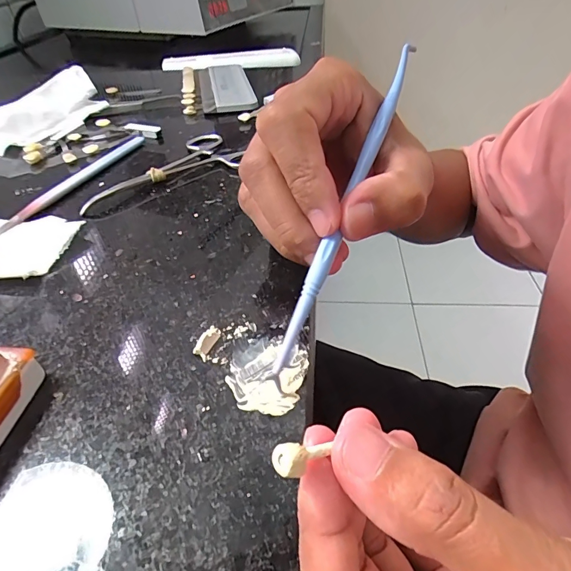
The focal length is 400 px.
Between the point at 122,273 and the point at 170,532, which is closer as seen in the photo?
the point at 170,532

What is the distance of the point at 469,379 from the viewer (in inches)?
23.48

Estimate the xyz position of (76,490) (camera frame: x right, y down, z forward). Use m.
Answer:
(-0.062, 0.061, 0.117)

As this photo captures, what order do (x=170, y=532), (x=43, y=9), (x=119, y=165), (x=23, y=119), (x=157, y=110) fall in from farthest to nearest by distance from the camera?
(x=43, y=9), (x=157, y=110), (x=23, y=119), (x=119, y=165), (x=170, y=532)

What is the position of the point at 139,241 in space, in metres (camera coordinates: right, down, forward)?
(-0.078, -0.023, 0.212)

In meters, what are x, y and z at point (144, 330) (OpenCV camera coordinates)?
(-0.058, 0.018, 0.164)

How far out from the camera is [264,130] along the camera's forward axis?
0.456 ft

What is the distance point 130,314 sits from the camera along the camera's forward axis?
171 mm

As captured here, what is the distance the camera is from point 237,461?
0.401ft

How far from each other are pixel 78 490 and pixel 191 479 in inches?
1.30

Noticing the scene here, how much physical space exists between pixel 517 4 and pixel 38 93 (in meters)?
1.029

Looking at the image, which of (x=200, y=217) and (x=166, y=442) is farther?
(x=200, y=217)

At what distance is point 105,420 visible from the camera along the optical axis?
0.134 meters

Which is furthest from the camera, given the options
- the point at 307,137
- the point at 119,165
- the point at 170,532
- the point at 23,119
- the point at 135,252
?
the point at 23,119

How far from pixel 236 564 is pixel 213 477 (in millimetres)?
24

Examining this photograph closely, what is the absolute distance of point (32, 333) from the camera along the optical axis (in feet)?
0.545

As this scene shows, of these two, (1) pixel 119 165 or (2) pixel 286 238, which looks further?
(1) pixel 119 165

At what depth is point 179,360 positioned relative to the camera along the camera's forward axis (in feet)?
0.499

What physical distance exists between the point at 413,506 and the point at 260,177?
115 millimetres

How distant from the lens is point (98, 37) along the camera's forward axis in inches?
28.59

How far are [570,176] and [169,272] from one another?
281mm

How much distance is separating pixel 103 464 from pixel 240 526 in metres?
0.048

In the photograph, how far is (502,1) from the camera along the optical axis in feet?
2.926
